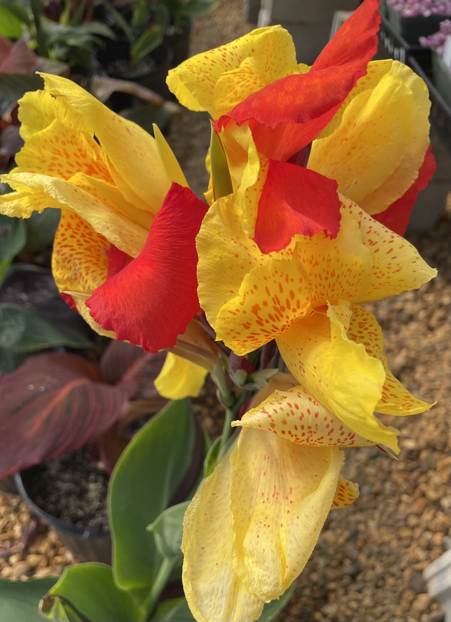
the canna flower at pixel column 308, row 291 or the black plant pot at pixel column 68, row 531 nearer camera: canna flower
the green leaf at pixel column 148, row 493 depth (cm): 59
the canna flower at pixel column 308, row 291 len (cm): 12
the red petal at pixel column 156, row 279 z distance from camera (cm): 33
